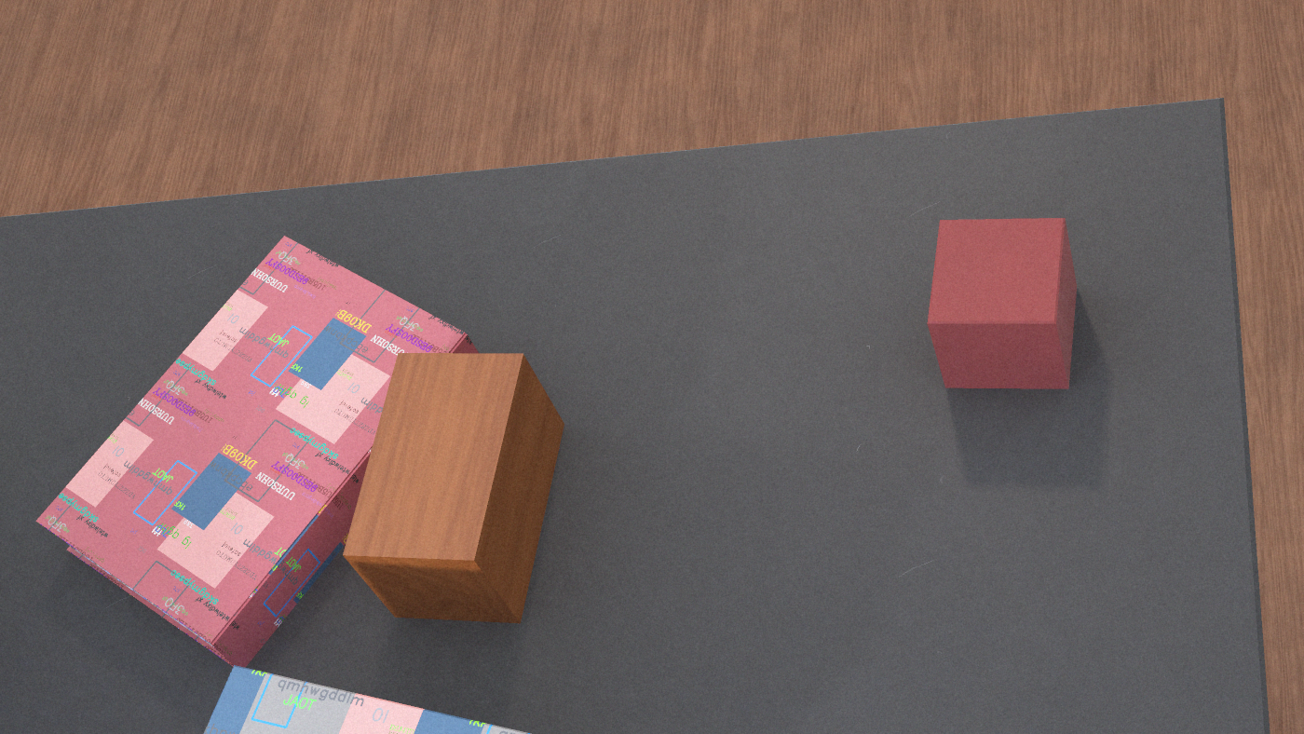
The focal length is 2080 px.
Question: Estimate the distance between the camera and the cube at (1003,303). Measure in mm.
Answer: 832 millimetres

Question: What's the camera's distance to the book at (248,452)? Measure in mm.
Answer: 922 millimetres

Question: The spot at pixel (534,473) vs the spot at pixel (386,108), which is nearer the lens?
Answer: The spot at pixel (534,473)

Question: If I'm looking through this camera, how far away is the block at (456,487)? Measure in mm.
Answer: 846 millimetres

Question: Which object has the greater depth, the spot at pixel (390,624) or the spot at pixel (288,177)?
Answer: The spot at pixel (288,177)

